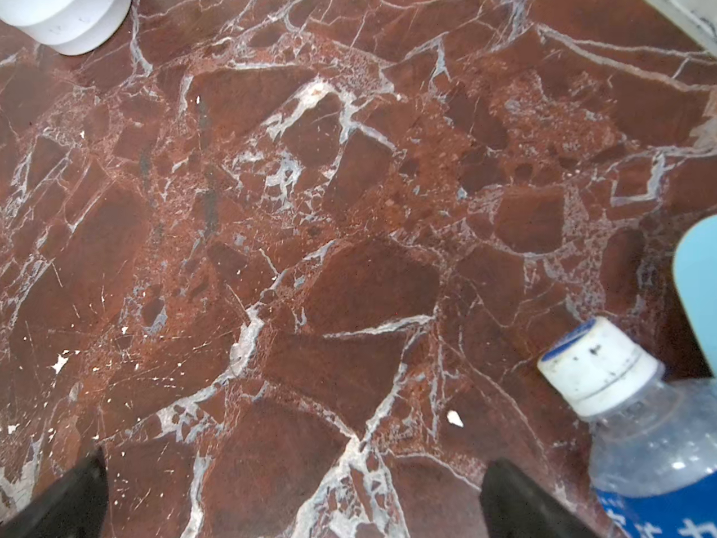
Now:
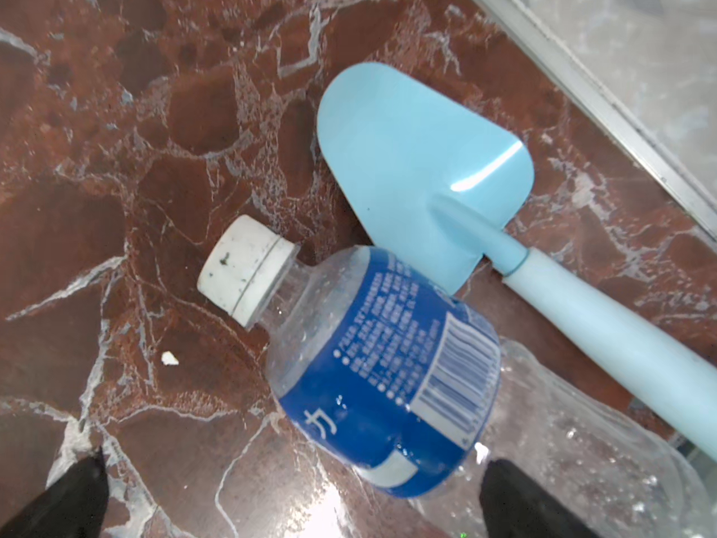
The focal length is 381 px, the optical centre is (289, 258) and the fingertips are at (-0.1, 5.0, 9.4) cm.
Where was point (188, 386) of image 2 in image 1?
[468, 451]
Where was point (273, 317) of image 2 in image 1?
[623, 419]
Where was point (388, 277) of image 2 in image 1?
out of view
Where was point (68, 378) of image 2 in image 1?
[360, 401]
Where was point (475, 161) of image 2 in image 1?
out of view
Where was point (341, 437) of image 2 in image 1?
out of view
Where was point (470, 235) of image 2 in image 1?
out of view
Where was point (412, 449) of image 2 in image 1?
out of view
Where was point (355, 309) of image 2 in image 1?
out of view
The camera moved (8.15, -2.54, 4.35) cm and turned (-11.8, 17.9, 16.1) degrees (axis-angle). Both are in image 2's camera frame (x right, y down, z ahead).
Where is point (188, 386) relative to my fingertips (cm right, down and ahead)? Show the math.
Match in image 1: (468, 451)
Lens distortion: small
With the camera's turn undone = (468, 451) rotated by (11.8, -17.9, -16.1) degrees = (360, 316)
Parallax in x = 360 - 188 = 172 px
Pixels from centre = 360 - 289 = 71 px
Depth = (focal length * move right - pixels from centre * move ahead) / parallax = (381 * 8.15 - 71 * 4.35) / 172 = (3105.15 - 308.85) / 172 = 2796.3 / 172 = 16.3 cm
Right of the camera ~ -4.3 cm
Down from the camera ~ 5.1 cm
From the fingertips = (right, down, depth) - fingertips = (-4.3, 5.1, 16.3) - (-0.1, 5.0, 9.4) = (-4.2, 0.1, 6.9) cm
Between the fingers? no
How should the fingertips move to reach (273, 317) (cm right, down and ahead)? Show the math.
Match in image 1: (623, 419)
Lens distortion: small
With the camera's turn undone = (623, 419) rotated by (11.8, -17.9, -16.1) degrees = (460, 251)
Parallax in x = 460 - 273 = 187 px
Pixels from centre = 460 - 289 = 171 px
Depth = (focal length * move right - pixels from centre * move ahead) / parallax = (381 * 8.15 - 171 * 4.35) / 187 = (3105.15 - 743.85) / 187 = 2361.3 / 187 = 12.6 cm
Right of the camera ~ -0.5 cm
Down from the camera ~ 1.8 cm
From the fingertips = (right, down, depth) - fingertips = (-0.5, 1.8, 12.6) - (-0.1, 5.0, 9.4) = (-0.4, -3.2, 3.2) cm
Between the fingers? no
